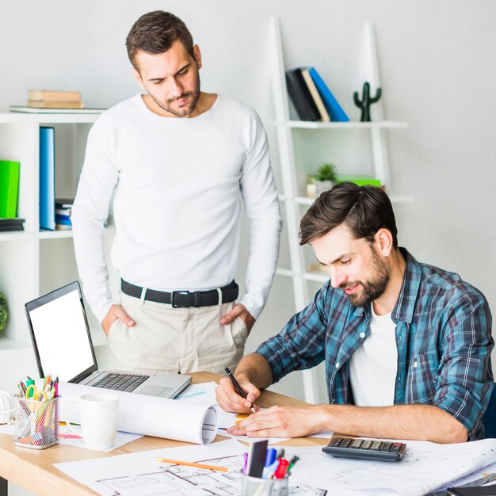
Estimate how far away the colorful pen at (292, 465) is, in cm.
137.9
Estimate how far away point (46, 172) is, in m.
2.91
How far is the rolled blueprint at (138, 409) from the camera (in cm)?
171.9
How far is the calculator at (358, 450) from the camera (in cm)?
159.6
